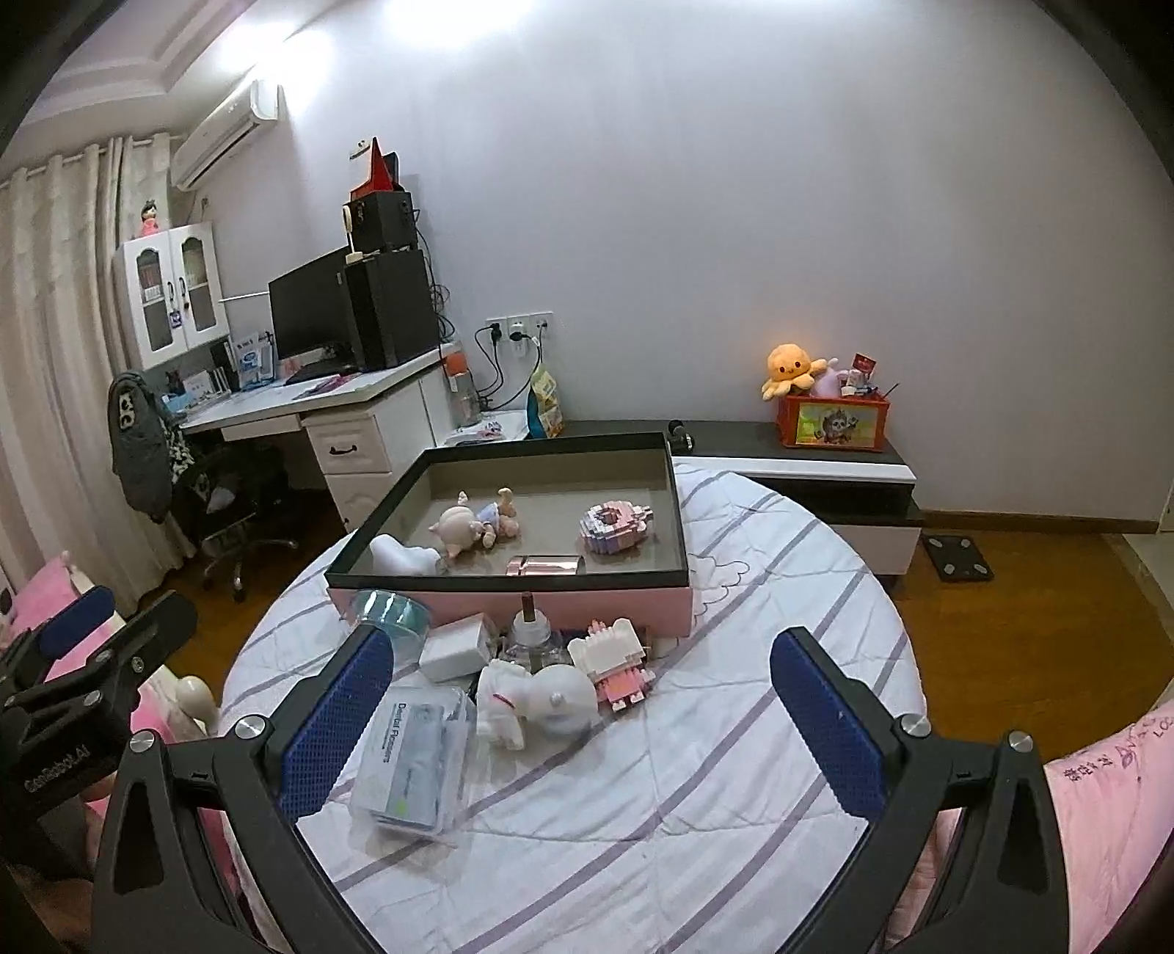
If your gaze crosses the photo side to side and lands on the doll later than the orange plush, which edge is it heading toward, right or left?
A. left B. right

A. left

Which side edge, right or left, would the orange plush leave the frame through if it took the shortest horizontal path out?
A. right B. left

A. right

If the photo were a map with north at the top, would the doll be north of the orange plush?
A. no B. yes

A. no

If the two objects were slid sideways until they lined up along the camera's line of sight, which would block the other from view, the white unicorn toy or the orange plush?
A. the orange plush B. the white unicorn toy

B. the white unicorn toy

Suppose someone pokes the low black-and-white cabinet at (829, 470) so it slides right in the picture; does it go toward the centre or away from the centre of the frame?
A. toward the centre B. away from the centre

B. away from the centre

